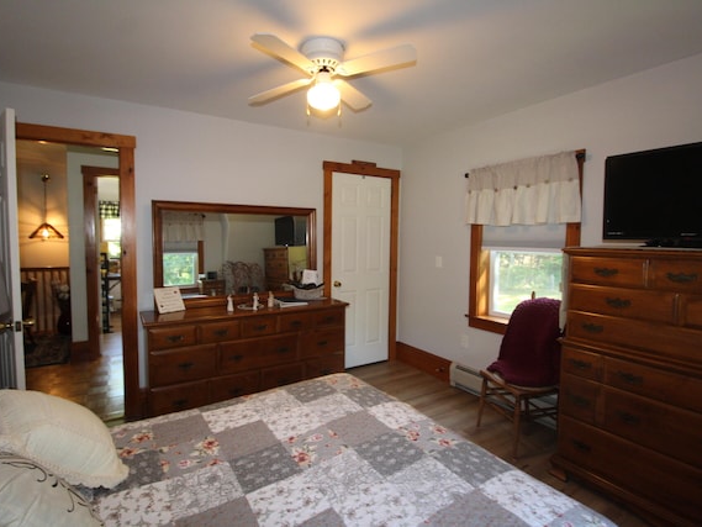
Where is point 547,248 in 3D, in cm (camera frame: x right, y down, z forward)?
(151, -12, 292)

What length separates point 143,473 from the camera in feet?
3.98

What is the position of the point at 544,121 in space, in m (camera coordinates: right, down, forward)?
(1.46, -1.08, 2.87)

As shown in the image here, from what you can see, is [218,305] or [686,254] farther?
[218,305]

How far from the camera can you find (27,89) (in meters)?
2.46

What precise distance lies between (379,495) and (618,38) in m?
2.41

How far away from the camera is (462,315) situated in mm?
3553

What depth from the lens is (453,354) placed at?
3644 mm

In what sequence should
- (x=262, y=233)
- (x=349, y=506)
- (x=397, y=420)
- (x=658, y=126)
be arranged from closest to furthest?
(x=349, y=506) → (x=397, y=420) → (x=658, y=126) → (x=262, y=233)

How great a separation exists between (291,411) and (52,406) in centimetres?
88

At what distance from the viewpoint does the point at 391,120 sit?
322 centimetres

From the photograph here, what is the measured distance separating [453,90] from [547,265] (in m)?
1.54

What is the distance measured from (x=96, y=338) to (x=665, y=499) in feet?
16.4

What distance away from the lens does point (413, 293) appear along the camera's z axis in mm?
4105

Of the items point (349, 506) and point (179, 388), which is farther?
point (179, 388)

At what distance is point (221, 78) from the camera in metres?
2.37

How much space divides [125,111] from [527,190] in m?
3.17

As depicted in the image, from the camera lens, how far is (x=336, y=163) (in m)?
3.77

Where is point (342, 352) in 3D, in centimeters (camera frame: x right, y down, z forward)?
(-8, 80, 336)

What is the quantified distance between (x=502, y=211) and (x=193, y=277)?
2649 millimetres

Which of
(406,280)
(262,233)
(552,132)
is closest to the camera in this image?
(552,132)

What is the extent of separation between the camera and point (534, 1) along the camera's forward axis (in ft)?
5.38

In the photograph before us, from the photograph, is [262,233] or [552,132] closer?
[552,132]
